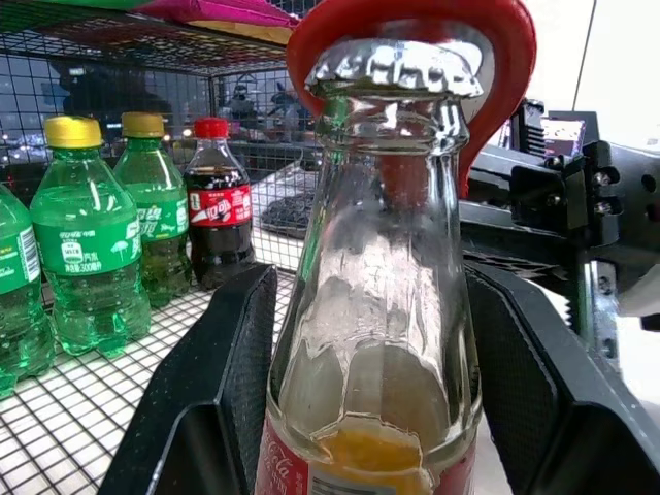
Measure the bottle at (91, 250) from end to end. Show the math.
Physical span ≈ 16.9 cm
Endpoints: (65, 117), (112, 357)
Span in pixels = sqrt((112 - 65)^2 + (357 - 117)^2) = 245 px
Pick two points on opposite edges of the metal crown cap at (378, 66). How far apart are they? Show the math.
Physical span ≈ 2.8 cm
Endpoints: (315, 64), (470, 69)
Span in pixels = sqrt((470 - 315)^2 + (69 - 64)^2) = 155 px
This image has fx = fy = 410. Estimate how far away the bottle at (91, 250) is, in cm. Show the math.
Depth = focal length * physical span / span in pixels = 410 * 16.9 / 245 = 28.3 cm
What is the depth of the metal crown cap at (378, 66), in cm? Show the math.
Depth = focal length * physical span / span in pixels = 410 * 2.8 / 155 = 7.4 cm
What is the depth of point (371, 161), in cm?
8.0
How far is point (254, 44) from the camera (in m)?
0.275
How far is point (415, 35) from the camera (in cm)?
7.1
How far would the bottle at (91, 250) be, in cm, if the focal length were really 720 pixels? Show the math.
Depth = focal length * physical span / span in pixels = 720 * 16.9 / 245 = 49.7 cm
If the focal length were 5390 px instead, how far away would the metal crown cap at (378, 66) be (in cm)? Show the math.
Depth = focal length * physical span / span in pixels = 5390 * 2.8 / 155 = 97.4 cm
